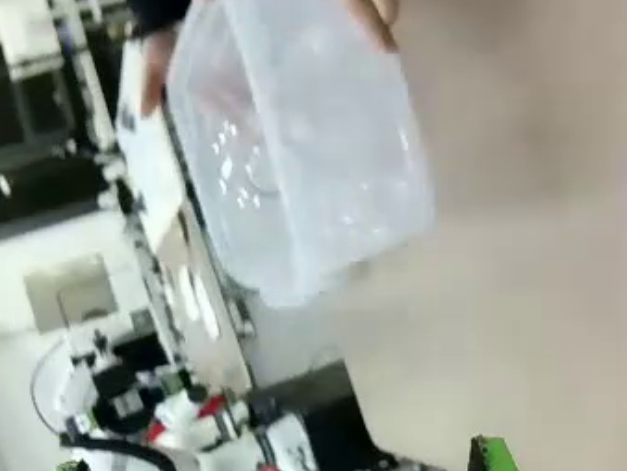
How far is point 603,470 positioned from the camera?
0.537 metres

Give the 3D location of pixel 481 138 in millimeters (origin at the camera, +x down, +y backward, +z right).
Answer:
(-88, -589, 150)

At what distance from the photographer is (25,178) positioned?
523.5 cm

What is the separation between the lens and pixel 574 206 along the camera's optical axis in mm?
502

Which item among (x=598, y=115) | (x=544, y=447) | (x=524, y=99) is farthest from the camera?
(x=544, y=447)

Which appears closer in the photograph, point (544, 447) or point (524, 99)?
point (524, 99)

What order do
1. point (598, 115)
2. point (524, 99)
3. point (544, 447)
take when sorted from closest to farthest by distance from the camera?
point (598, 115) → point (524, 99) → point (544, 447)

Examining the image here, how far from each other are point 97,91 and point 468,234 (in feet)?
15.792

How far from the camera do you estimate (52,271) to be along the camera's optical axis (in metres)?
5.330

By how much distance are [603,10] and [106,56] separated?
16.852 ft

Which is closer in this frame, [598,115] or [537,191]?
[598,115]

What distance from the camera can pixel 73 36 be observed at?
505.5 centimetres

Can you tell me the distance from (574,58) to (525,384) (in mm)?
322

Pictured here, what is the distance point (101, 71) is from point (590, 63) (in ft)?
16.561

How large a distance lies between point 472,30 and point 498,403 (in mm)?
378

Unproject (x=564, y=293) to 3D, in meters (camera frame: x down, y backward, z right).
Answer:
(0.045, -0.539, 0.211)

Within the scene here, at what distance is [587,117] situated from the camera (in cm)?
46.3

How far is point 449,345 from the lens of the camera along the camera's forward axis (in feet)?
2.458

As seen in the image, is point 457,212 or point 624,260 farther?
point 457,212

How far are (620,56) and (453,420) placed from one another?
508mm

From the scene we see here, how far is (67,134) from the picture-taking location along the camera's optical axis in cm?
531.4

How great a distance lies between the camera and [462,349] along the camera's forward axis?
2.370 ft

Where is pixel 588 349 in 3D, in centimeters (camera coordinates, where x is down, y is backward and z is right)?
(9.0, -52.5, 23.0)
